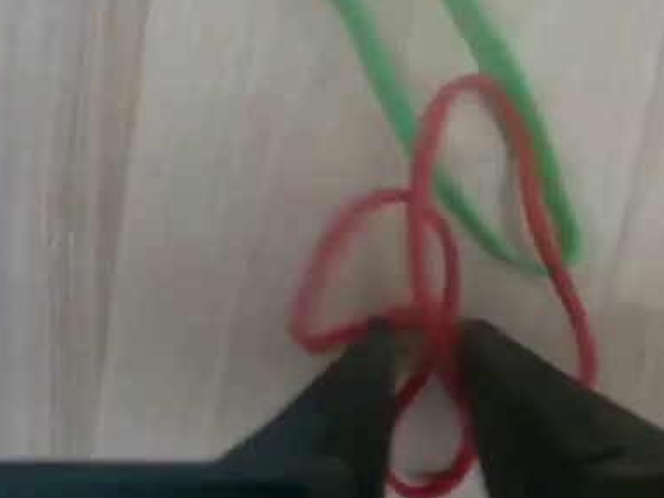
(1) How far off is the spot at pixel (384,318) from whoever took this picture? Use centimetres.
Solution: Roughly 9.2 cm
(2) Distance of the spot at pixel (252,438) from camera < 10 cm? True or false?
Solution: True
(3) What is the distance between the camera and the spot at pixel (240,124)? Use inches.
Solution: Roughly 3.5 in
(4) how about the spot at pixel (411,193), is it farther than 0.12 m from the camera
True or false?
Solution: False
